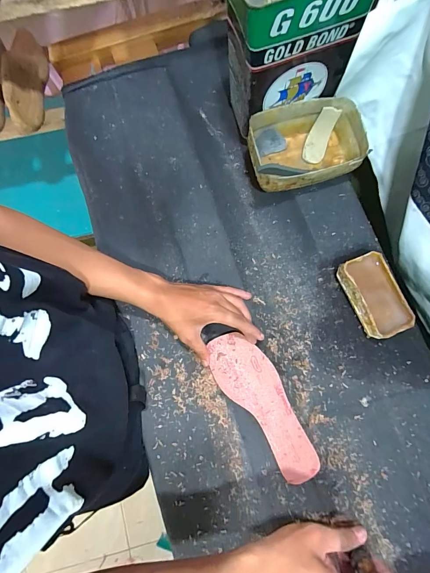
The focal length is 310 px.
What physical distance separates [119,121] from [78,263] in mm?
347

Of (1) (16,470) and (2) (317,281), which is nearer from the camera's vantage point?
(1) (16,470)

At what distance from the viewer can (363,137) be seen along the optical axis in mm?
506

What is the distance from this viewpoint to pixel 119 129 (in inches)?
23.18

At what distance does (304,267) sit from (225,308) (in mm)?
179

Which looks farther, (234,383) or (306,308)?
(306,308)

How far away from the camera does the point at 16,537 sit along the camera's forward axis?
0.210m

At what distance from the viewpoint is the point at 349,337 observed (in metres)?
0.501

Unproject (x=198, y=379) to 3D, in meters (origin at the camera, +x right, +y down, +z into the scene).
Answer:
(-0.025, 0.147, 0.492)

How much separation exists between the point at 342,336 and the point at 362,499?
0.813ft

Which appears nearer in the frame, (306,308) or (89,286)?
(89,286)

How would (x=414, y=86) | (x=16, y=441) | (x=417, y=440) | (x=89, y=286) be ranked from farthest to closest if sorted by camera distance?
(x=414, y=86) → (x=417, y=440) → (x=89, y=286) → (x=16, y=441)

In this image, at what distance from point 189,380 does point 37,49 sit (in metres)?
0.723

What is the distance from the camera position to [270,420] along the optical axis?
466 mm

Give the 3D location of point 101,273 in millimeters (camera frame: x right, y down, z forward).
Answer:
(-152, -18, 414)

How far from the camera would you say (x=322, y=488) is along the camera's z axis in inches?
18.28

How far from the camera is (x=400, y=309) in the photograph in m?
0.471

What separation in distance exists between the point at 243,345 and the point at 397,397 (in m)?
0.247

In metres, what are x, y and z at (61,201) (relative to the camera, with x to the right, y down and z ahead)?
(-0.438, -0.242, 0.884)

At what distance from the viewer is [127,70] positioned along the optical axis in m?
0.606

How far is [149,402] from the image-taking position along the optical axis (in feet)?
1.582

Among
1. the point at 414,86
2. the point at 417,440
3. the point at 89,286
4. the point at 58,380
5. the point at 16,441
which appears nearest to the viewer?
the point at 16,441

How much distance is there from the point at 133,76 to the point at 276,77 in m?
0.320
